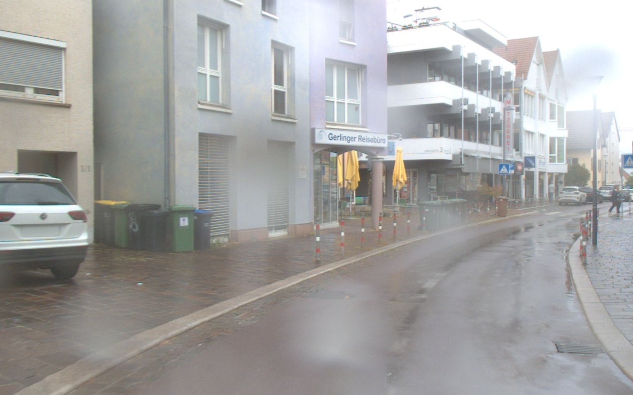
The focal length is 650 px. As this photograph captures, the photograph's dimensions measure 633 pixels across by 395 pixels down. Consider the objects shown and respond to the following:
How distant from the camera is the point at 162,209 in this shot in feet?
50.8

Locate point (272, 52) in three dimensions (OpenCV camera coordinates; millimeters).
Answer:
(-1309, -4108, 19190)

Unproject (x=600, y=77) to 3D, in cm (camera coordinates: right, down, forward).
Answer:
(880, -354, 1972)

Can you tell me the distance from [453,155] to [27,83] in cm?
3232

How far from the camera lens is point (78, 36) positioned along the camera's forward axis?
1621 cm

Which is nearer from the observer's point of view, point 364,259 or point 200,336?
point 200,336

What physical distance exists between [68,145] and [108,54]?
291 centimetres

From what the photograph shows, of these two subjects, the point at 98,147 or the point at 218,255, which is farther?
the point at 98,147

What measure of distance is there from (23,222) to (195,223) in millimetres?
6040

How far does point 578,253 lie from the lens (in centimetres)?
1651

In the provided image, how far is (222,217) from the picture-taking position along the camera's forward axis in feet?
57.8

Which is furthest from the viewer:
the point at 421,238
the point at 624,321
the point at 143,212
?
the point at 421,238

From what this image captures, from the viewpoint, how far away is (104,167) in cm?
1767

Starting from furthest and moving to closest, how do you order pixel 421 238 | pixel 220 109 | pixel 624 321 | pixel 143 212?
pixel 421 238 > pixel 220 109 > pixel 143 212 > pixel 624 321

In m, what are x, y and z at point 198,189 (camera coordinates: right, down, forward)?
(-2.96, -0.20, 16.34)

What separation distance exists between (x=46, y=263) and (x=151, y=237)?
19.3ft

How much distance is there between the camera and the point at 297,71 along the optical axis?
2031 centimetres

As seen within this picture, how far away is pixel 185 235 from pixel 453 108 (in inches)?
1242

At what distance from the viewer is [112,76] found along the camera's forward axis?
1739 cm

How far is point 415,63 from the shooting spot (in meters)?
44.8

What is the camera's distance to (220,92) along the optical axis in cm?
1756

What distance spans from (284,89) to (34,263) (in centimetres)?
1186
